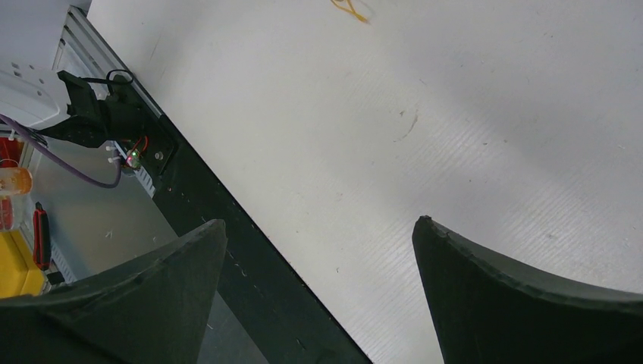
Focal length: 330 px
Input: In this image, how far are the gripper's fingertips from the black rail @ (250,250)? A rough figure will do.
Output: About 0.33 meters straight-line.
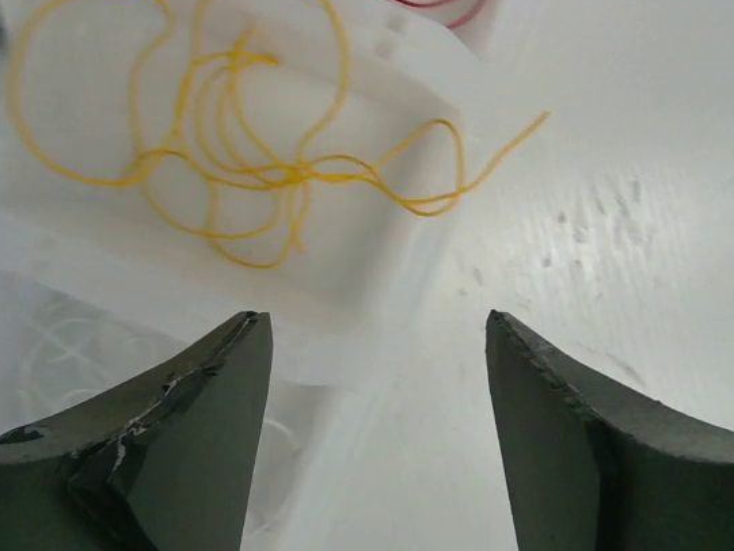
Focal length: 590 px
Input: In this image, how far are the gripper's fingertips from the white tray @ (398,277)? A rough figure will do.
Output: About 0.11 meters straight-line.
